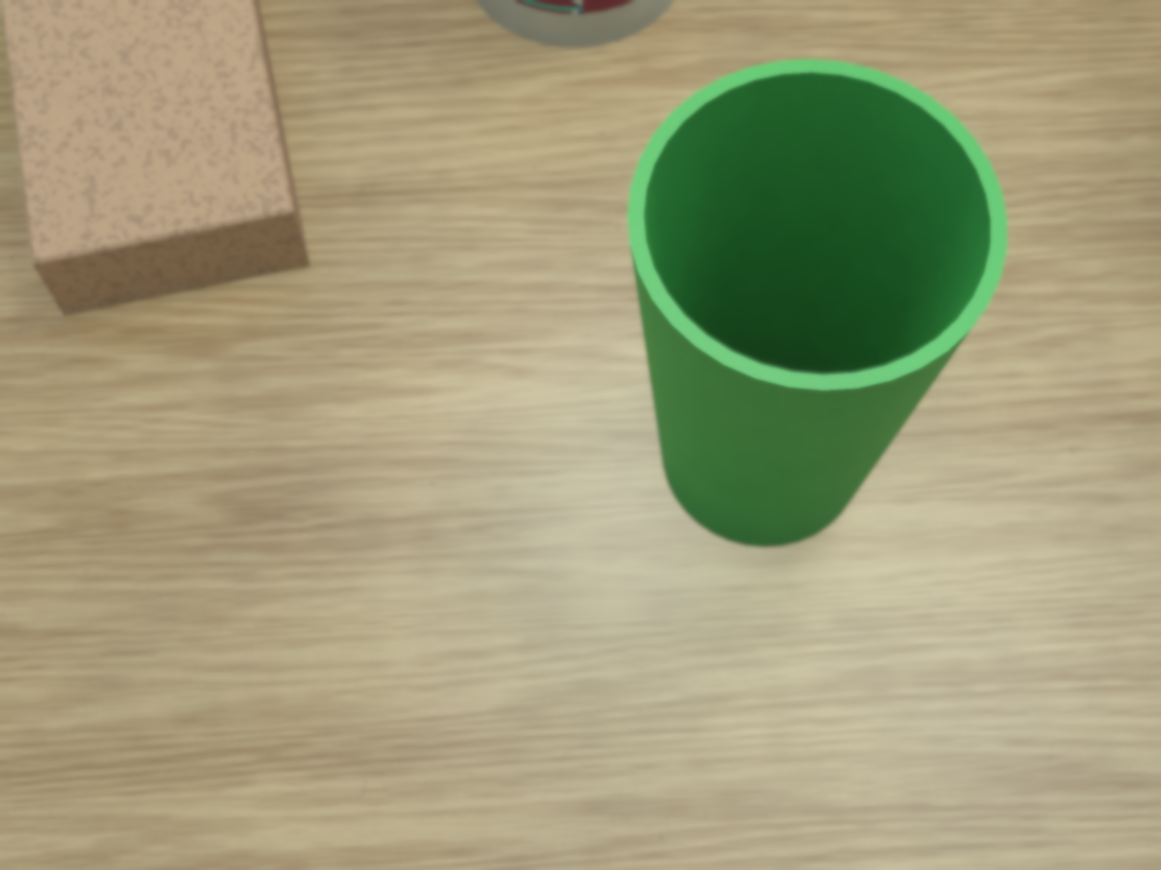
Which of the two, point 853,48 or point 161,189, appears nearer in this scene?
point 161,189

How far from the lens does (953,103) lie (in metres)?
0.466

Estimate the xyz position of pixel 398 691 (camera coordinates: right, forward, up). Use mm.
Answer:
(-42, 404, -59)

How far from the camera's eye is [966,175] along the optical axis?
331 millimetres

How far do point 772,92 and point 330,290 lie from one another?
0.487 feet

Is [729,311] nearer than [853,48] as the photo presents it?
Yes

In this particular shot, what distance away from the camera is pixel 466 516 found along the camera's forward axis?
421mm

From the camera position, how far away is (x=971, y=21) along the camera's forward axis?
476mm

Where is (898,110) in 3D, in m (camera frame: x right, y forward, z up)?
(0.061, 0.337, 0.062)

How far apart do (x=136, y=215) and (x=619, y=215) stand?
0.395ft

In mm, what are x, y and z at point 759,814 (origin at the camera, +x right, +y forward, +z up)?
(40, 393, -85)

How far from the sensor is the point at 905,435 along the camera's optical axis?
16.87 inches

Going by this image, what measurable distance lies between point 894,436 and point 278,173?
16.3 cm

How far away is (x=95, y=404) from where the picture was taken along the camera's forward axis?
0.433 meters

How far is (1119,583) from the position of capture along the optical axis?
16.28 inches

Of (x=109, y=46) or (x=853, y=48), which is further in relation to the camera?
(x=853, y=48)

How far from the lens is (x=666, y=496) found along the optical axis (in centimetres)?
42.3

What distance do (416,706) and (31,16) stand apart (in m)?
0.199

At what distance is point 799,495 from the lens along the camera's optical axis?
375mm

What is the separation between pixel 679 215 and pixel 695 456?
52 mm

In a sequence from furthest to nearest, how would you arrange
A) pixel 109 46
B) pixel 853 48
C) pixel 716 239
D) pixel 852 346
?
pixel 853 48, pixel 109 46, pixel 852 346, pixel 716 239

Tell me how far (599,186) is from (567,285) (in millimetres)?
30

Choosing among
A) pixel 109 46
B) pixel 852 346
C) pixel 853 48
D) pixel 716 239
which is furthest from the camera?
pixel 853 48
